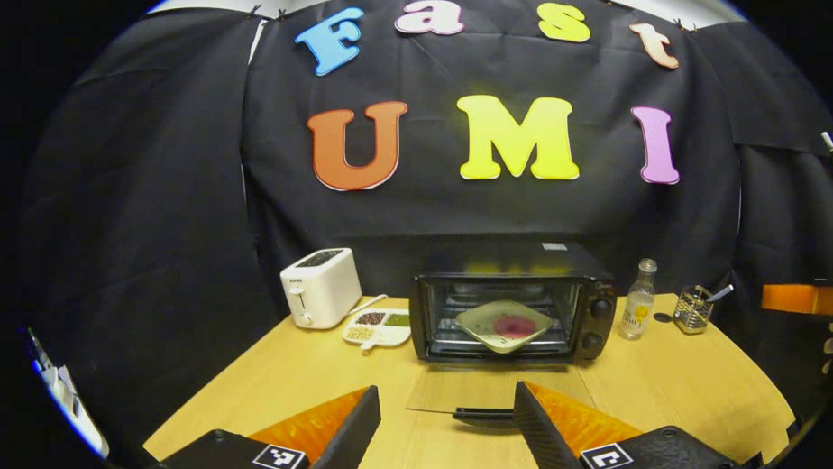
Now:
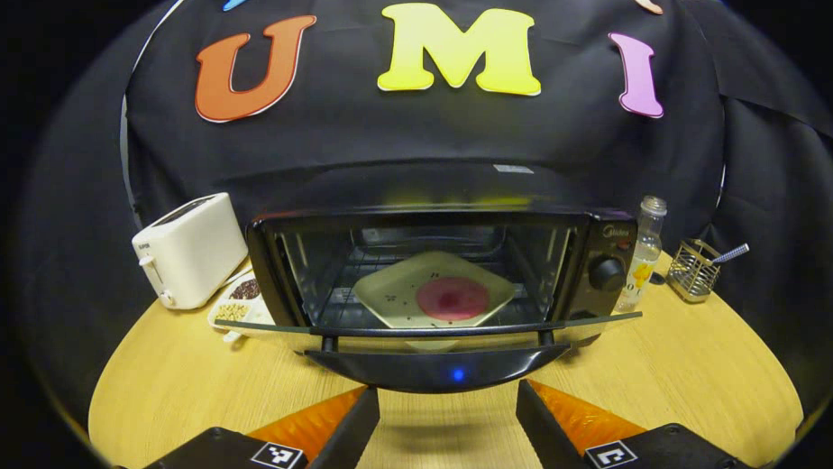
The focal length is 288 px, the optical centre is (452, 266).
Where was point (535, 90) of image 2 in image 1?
[575, 174]
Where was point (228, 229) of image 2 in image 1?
[352, 275]
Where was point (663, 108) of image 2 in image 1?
[679, 173]
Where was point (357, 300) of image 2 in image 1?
[455, 327]
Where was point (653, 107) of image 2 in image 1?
[670, 175]
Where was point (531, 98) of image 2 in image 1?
[572, 181]
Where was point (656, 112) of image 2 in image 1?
[673, 178]
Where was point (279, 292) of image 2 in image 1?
[422, 319]
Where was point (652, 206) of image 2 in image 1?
[646, 266]
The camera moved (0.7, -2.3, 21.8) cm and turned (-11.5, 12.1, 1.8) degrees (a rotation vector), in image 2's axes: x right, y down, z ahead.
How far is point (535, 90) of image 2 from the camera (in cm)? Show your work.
In image 1: (575, 174)
Lens distortion: too large to triangulate
Estimated depth ≈ 48.4 cm
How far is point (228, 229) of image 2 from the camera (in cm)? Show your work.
In image 1: (352, 275)
Lens distortion: too large to triangulate
Estimated depth ≈ 41.4 cm
